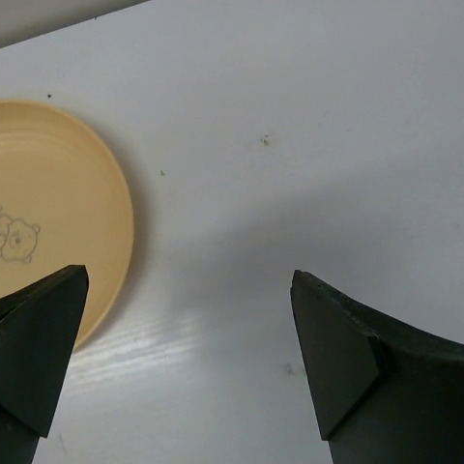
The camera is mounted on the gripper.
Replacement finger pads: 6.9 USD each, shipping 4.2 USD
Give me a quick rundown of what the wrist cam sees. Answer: A round, yellow-orange plate-like item with a small bear drawing sits at the left, partly out of frame. It rests on a pale, mostly empty surface with a few dark specks. Two dark gripper fingers reach in from the bottom corners.
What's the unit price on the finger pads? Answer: 6.9 USD
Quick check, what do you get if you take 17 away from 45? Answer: Taking 17 away from 45 leaves 28.
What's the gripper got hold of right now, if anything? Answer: Nothing, it's empty
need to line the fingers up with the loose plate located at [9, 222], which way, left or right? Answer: left
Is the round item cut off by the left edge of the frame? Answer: Yes, it is
